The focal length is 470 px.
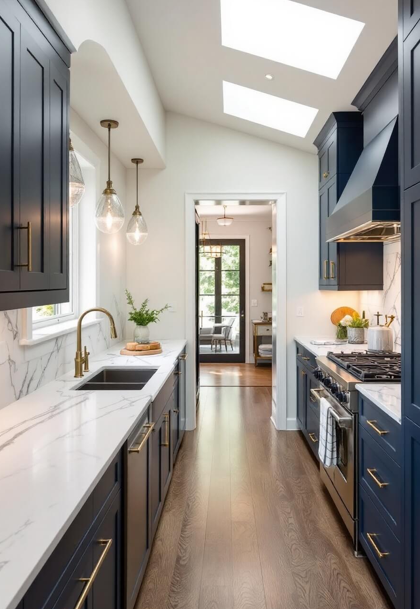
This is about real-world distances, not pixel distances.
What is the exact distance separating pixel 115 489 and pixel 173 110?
3843 millimetres

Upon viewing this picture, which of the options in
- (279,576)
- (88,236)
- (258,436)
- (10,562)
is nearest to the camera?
(10,562)

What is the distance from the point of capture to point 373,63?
9.54 ft

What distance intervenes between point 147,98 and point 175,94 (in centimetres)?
72

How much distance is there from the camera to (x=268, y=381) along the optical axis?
714cm

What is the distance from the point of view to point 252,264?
354 inches

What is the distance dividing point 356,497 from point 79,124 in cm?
283

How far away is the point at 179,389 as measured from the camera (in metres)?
4.01

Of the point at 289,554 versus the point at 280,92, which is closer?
the point at 289,554

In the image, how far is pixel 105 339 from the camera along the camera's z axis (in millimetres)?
3836

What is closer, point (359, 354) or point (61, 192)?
point (61, 192)

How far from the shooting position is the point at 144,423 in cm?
211

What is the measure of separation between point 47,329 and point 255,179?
268 centimetres

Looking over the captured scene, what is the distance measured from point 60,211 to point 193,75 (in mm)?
2347

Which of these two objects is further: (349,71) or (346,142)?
(346,142)

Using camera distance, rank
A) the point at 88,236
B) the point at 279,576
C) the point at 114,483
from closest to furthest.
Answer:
1. the point at 114,483
2. the point at 279,576
3. the point at 88,236

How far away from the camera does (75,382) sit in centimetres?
254

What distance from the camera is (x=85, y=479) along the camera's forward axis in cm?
126

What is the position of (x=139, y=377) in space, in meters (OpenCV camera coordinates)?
(-0.46, 0.48, 3.04)

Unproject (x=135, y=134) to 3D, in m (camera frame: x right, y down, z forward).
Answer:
(-0.56, -1.28, 3.54)

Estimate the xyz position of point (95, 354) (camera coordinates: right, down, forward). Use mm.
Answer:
(-867, 376, 3517)

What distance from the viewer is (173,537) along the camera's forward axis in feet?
8.63

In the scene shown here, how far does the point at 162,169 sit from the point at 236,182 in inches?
29.2
